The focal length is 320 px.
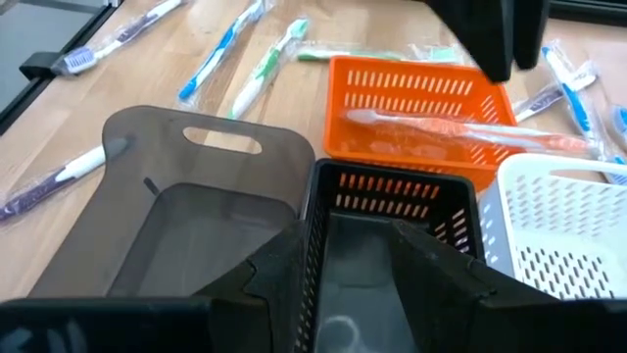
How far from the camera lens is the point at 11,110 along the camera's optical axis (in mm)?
308

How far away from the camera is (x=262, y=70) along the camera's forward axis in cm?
34.7

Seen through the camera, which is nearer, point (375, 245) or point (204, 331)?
point (204, 331)

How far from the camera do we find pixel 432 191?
237 millimetres

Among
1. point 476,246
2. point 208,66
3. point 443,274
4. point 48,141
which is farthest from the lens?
point 208,66

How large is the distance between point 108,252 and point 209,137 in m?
0.105

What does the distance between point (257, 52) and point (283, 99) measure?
84 mm

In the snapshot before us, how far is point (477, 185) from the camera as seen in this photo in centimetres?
23.8

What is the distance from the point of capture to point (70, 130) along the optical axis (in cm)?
29.8

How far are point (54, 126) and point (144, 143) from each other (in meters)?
0.152

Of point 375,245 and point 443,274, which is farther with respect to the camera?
point 375,245

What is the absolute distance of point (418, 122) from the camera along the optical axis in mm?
277

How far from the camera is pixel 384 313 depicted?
22.2 cm

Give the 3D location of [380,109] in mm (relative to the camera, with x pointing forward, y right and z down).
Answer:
(292, 60, -63)

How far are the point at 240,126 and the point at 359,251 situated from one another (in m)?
0.128

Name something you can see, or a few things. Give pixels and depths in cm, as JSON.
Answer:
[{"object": "orange basket", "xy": [416, 97], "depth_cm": 30.7}, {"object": "black basket", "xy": [392, 202], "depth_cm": 25.0}, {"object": "wrapped orange toothbrush", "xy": [461, 127], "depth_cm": 26.3}]

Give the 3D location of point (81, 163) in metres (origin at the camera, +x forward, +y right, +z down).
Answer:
(0.268, -0.200, -0.013)

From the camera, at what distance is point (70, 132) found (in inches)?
11.66
